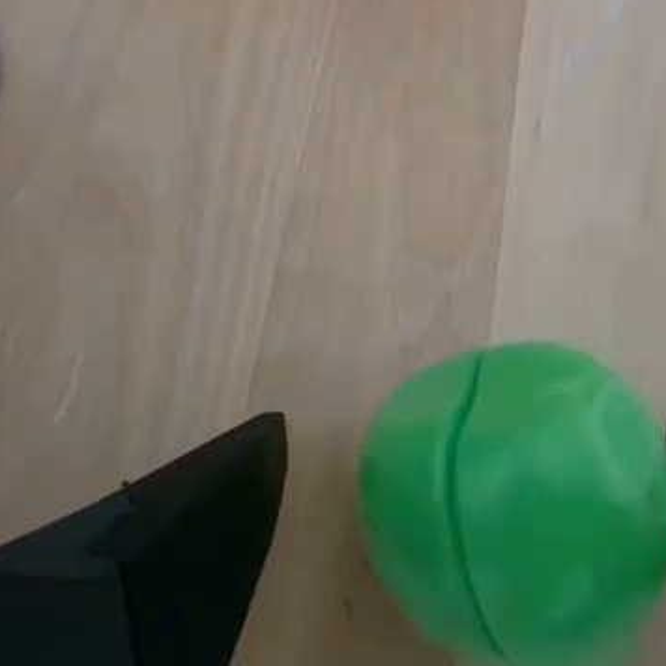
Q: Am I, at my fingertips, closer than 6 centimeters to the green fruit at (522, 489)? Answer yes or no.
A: Yes.
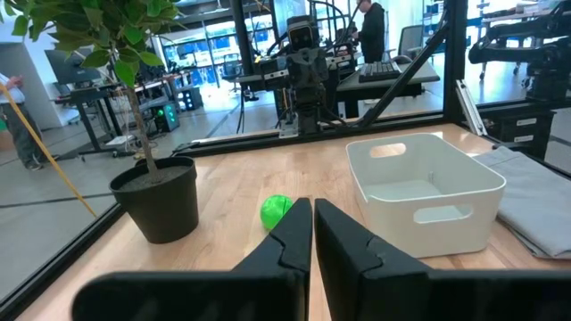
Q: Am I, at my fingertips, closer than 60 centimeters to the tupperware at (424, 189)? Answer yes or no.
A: Yes.
